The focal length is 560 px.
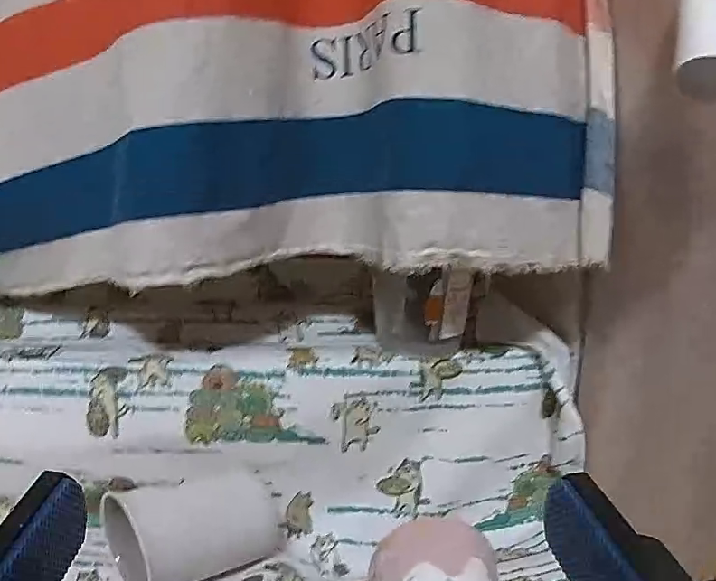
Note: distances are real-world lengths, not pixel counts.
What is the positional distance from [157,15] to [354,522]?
431mm

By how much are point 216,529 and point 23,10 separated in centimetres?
43.9

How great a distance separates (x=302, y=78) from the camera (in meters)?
0.419

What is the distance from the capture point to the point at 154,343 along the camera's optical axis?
45.5cm

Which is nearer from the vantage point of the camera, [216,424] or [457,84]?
[457,84]

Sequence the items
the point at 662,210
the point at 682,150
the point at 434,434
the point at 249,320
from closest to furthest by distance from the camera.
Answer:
the point at 682,150 → the point at 662,210 → the point at 434,434 → the point at 249,320

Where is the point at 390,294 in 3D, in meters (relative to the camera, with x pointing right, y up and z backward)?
(0.027, -0.003, -0.448)

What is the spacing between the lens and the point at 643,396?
15.30 inches

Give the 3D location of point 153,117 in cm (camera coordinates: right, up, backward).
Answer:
(-13.8, 12.0, -34.9)

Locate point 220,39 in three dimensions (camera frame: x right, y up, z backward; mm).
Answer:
(-94, 179, -356)

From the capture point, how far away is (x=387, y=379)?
1.444ft

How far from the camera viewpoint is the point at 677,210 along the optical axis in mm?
353

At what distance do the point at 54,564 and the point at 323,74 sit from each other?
41.2 centimetres

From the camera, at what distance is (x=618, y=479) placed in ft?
1.331

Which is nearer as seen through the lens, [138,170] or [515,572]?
[138,170]

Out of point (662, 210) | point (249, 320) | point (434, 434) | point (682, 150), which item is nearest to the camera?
point (682, 150)

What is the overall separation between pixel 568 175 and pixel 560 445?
242 mm

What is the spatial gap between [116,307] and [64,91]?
0.727 ft

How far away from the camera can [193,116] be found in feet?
1.168

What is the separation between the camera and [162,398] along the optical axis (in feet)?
1.311

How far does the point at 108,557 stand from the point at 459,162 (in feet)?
1.291

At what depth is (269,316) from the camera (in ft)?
1.706

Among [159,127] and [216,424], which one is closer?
[159,127]
